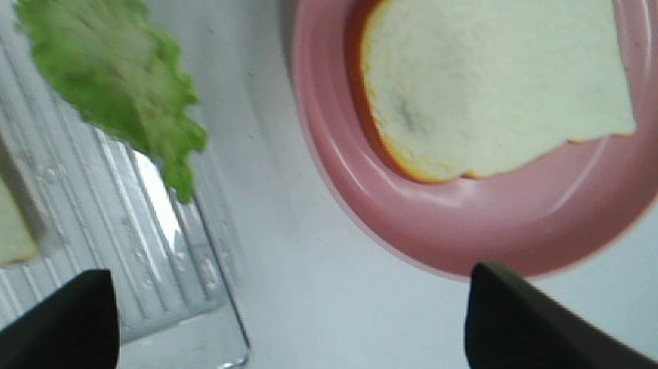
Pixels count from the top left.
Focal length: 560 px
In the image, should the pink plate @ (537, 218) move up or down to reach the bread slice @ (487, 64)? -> Up.
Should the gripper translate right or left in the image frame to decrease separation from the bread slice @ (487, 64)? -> Right.
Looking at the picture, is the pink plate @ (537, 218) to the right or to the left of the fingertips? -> Right.
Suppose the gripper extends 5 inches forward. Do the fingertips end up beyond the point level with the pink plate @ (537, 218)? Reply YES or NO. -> NO.
